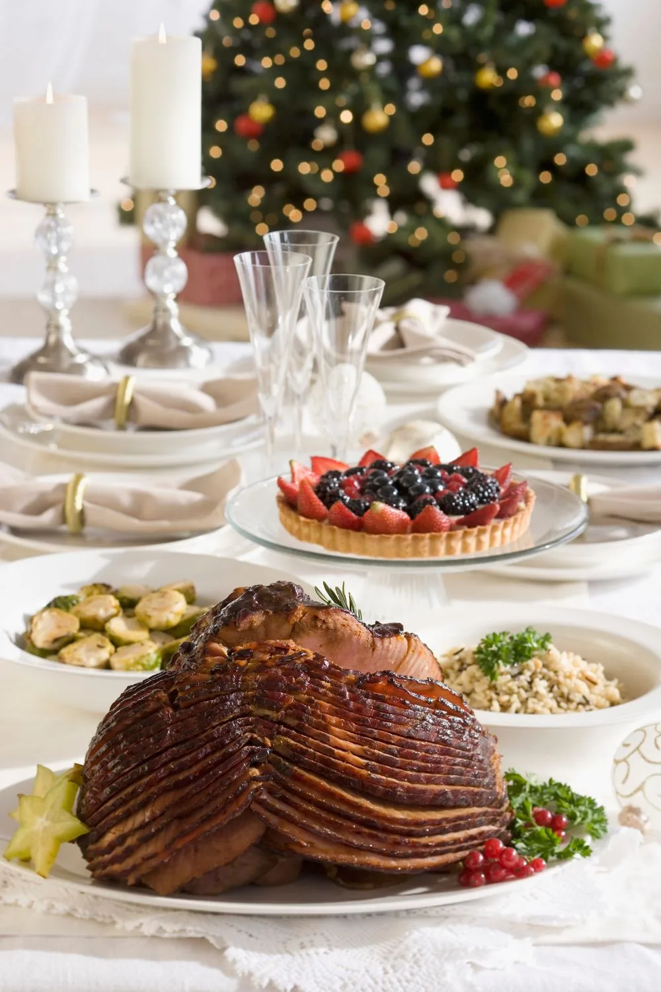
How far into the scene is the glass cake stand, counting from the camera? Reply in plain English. In this image, the depth of the glass cake stand is roughly 5.1 ft.
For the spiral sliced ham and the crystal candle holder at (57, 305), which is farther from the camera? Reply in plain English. Of the spiral sliced ham and the crystal candle holder at (57, 305), the one with the larger depth is the crystal candle holder.
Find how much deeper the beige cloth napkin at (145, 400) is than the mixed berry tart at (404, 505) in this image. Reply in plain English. In this image, the beige cloth napkin at (145, 400) is behind the mixed berry tart at (404, 505) by roughly 1.5 ft.
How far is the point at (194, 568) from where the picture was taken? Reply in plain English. The depth of the point at (194, 568) is 5.3 ft.
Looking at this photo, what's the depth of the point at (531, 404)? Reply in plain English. Seen from the camera, the point at (531, 404) lies at a depth of 6.7 ft.
